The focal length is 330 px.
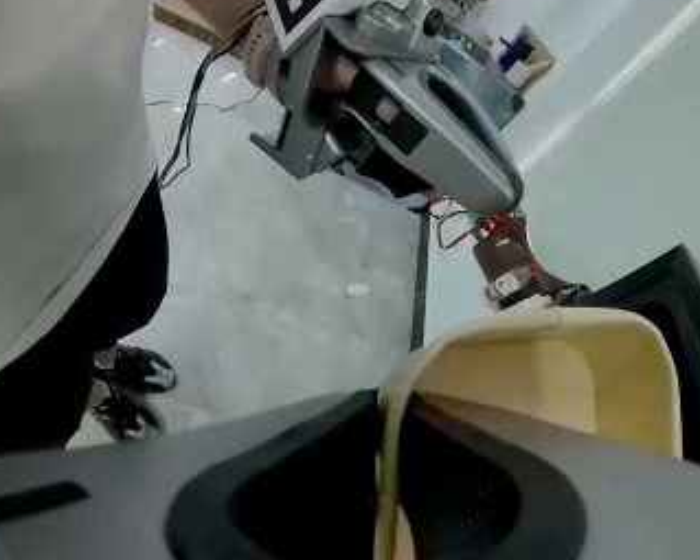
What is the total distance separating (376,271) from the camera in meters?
1.41

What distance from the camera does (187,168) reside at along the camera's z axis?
1207 millimetres

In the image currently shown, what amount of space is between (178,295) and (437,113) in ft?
3.46

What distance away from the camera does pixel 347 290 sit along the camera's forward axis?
1304 millimetres

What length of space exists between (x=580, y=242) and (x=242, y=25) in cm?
110.2

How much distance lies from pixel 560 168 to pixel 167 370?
1507mm

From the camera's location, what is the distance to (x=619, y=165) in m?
0.83

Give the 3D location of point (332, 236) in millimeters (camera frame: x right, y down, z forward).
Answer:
(-75, -183, 1380)

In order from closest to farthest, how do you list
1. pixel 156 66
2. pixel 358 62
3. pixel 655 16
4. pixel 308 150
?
pixel 358 62 → pixel 308 150 → pixel 655 16 → pixel 156 66

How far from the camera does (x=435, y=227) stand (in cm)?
146.3

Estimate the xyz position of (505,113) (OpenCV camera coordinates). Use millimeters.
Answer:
(618, -662, 1127)

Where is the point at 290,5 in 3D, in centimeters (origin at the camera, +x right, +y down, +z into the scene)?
(-3.6, -14.6, 14.4)

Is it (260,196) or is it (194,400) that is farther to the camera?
(260,196)

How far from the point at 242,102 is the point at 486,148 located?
5.375 ft

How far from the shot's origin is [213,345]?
1.00 meters

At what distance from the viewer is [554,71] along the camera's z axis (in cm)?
97.2

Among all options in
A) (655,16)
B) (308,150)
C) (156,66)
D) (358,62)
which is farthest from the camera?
(156,66)

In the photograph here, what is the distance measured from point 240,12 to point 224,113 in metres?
1.43

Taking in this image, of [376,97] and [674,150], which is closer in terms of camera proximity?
[376,97]

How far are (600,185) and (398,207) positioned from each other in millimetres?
951

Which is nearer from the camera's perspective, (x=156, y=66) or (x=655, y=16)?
(x=655, y=16)

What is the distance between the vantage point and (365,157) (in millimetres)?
220

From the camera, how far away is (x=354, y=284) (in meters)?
1.33
